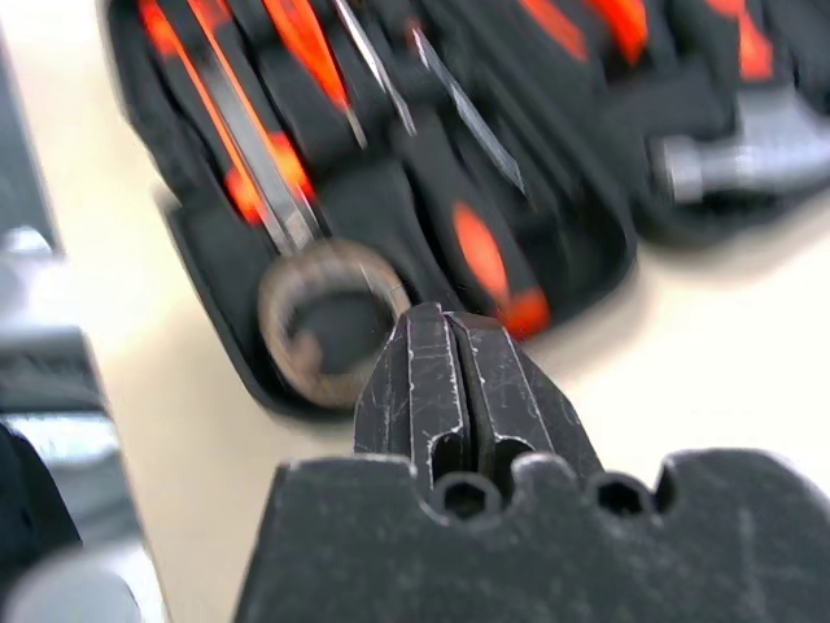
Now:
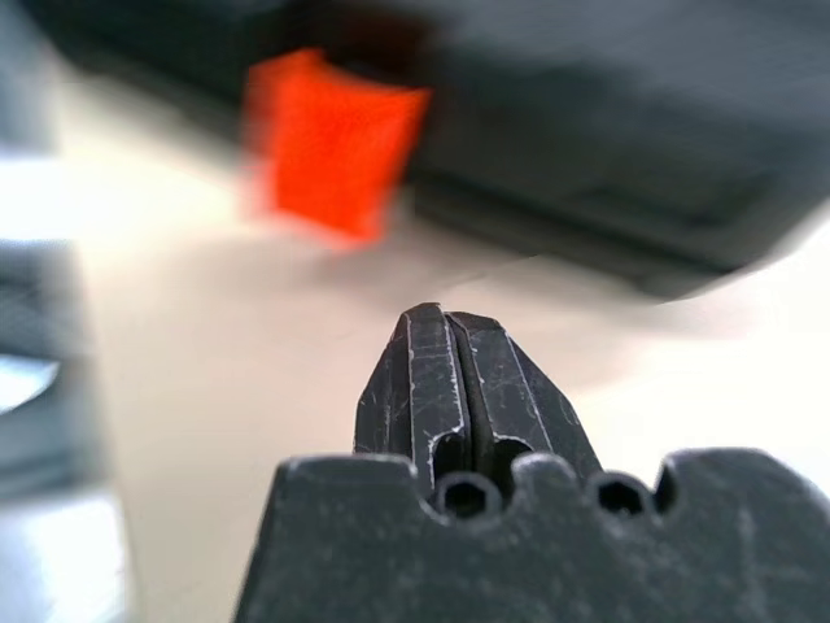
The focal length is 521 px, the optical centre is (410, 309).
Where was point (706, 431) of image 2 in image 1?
[600, 439]
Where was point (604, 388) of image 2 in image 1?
hidden
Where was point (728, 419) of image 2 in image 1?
[620, 426]
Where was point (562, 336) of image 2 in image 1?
hidden
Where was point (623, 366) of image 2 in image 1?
hidden
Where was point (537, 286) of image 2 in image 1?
hidden
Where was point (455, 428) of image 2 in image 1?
on the gripper
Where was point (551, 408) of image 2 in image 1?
on the gripper
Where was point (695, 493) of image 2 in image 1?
on the gripper
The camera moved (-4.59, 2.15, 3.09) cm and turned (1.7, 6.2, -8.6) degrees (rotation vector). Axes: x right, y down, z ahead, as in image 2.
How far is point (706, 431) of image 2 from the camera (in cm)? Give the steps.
Same point in image 1: (600, 439)
Lens distortion: small
Without the rotation = (600, 439) rotated by (-1.7, -6.2, 8.6) degrees = (518, 474)
Shift in x = 518 − 706 = -188 px
Pixels from centre = 518 − 410 = 108 px
Depth = (focal length × move right − pixels from centre × move ahead) / shift = (521 × (-4.59) − 108 × 3.09) / (-188) = (-2391.39 − 333.72) / (-188) = -2725.11 / (-188) = 14.5 cm
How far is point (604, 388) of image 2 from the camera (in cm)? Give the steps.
Same point in image 1: hidden, so can't triangulate
Depth by eye ≈ 14.4 cm
